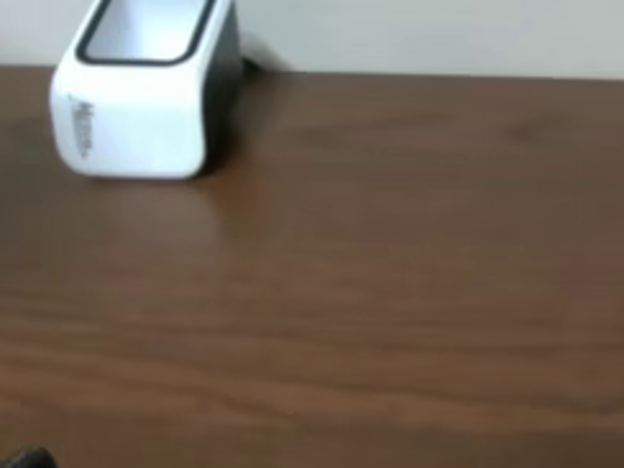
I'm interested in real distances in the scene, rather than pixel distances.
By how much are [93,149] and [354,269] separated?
7.22 inches

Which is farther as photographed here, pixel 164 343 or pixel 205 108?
pixel 205 108

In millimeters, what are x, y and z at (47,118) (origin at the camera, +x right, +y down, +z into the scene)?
(-173, -78, 592)

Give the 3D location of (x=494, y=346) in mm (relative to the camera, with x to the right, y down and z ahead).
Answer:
(80, 49, 356)

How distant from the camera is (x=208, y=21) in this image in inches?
19.97

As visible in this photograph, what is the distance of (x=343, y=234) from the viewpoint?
44.1 cm

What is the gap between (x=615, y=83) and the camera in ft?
1.874

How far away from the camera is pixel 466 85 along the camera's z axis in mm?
587

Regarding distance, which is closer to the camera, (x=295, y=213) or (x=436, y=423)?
(x=436, y=423)

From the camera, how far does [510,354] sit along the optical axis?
35.1 cm

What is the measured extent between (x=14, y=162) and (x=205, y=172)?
12.2cm

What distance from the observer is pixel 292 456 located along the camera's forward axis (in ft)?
1.046

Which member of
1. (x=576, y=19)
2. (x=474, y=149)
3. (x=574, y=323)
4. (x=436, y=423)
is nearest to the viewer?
(x=436, y=423)

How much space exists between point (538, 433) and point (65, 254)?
25.9 cm

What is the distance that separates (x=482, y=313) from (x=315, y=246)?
0.326ft

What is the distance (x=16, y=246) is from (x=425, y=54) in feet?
0.998

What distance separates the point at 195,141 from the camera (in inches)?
19.26

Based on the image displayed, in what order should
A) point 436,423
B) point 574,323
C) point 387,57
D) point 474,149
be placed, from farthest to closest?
point 387,57 > point 474,149 > point 574,323 > point 436,423

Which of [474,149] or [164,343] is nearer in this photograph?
[164,343]

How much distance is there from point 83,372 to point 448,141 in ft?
0.845

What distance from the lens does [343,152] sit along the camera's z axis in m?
0.518

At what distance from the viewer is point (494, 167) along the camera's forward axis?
1.596ft

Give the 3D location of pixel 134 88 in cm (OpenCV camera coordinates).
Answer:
(-9.6, -8.2, 48.4)
